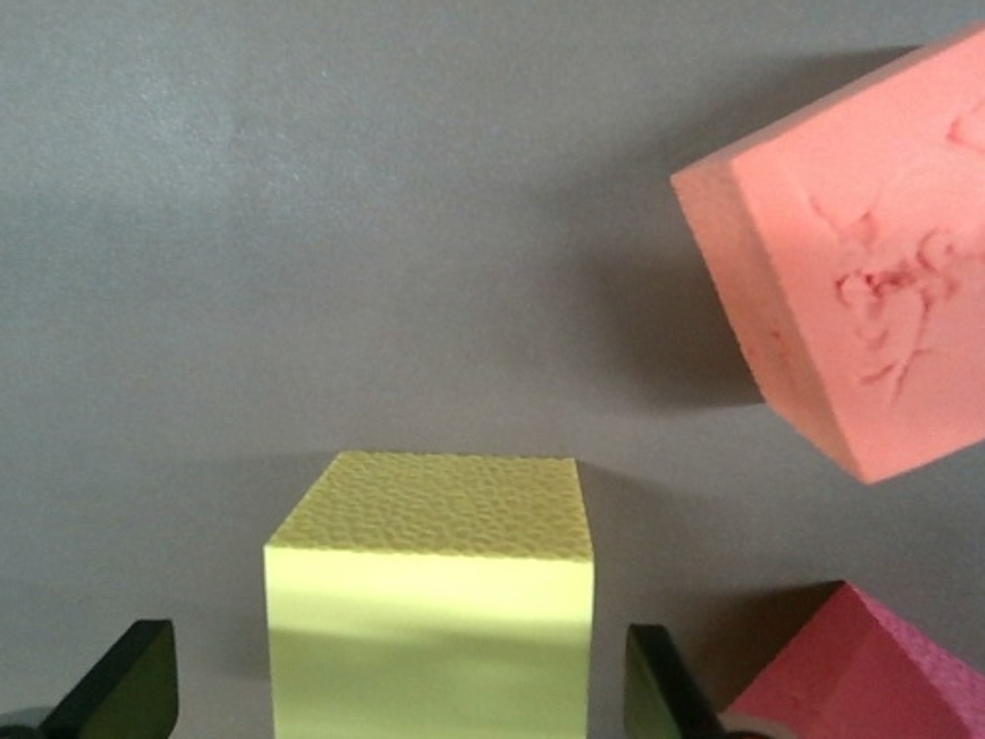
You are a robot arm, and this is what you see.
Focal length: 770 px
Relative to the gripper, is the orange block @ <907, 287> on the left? no
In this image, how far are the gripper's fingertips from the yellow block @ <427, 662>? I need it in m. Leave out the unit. 0.029
